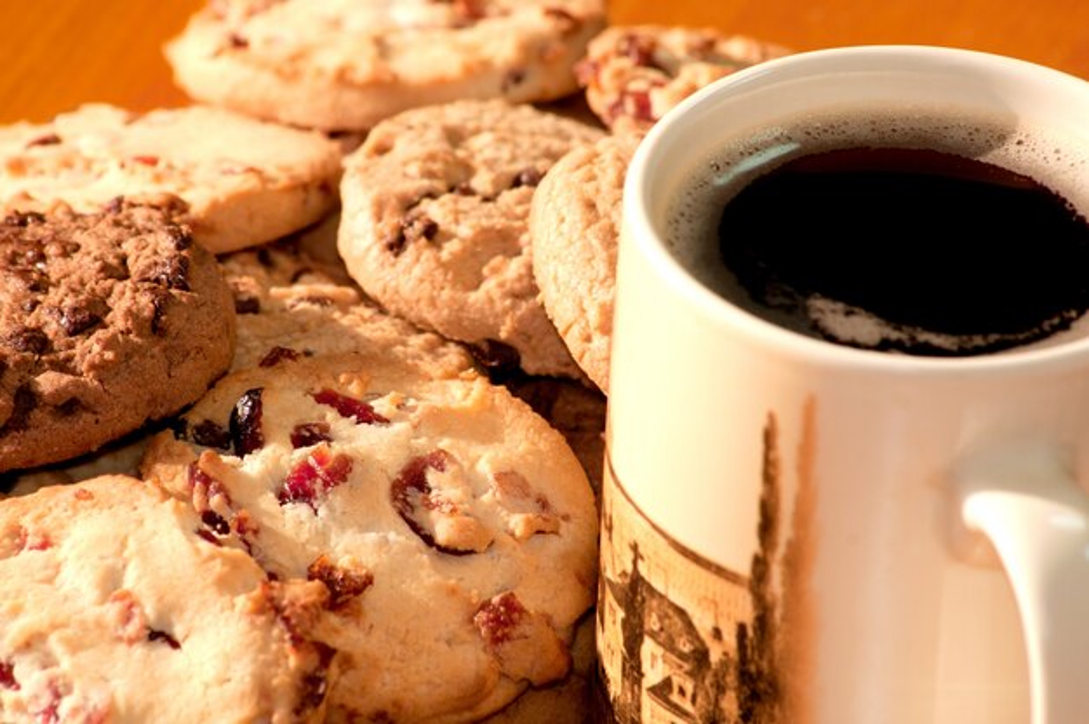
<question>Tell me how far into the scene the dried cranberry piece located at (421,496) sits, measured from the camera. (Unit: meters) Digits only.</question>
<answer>0.379</answer>
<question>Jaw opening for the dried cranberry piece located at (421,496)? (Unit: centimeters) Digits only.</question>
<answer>1.0</answer>
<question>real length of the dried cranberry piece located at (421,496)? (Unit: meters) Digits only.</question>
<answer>0.015</answer>
